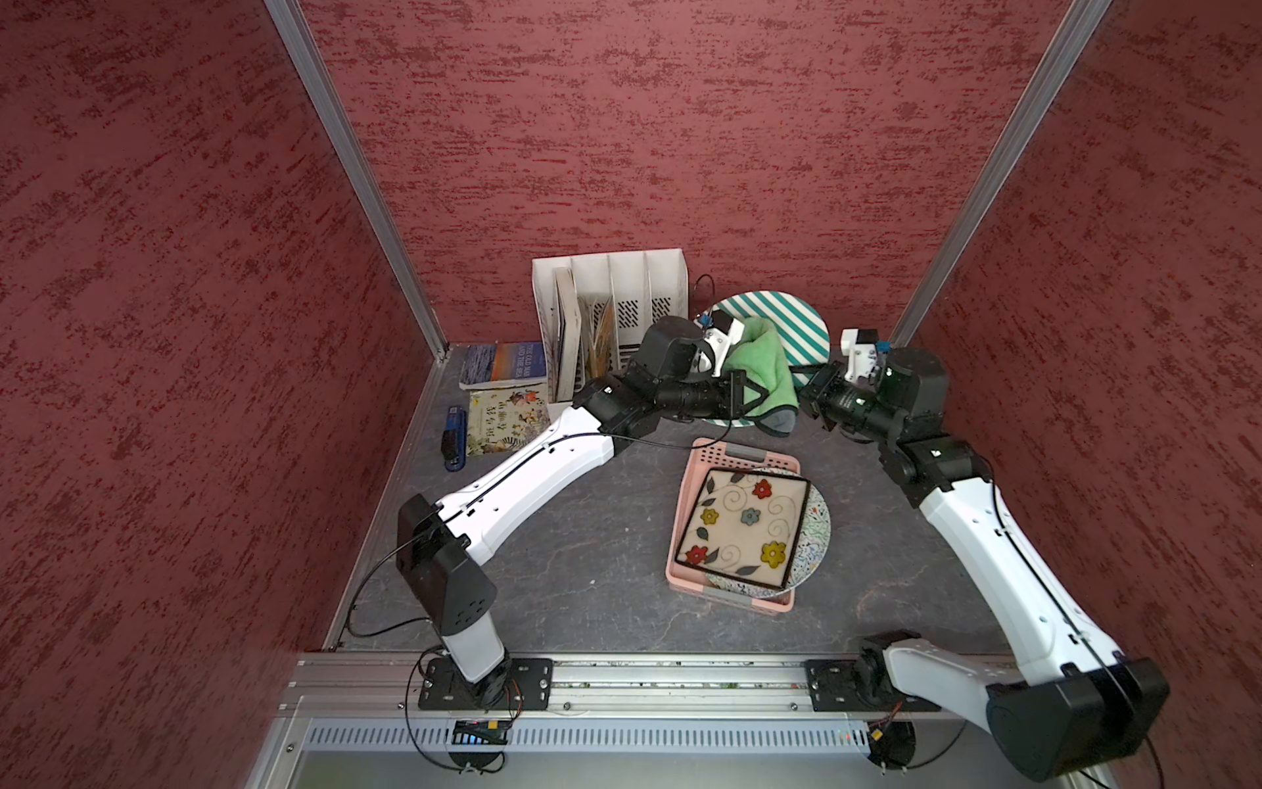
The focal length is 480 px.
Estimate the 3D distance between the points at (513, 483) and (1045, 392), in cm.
87.5
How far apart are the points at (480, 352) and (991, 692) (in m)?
1.135
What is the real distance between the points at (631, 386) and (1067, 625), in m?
0.456
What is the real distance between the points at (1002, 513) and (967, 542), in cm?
4.5
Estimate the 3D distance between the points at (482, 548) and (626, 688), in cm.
47.9
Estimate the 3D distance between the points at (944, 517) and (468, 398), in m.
0.958
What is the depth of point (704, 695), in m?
0.750
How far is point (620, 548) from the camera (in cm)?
89.8
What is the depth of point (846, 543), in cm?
91.2
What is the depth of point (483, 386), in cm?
114.6
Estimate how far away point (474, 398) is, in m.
1.115
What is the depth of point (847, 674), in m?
0.761
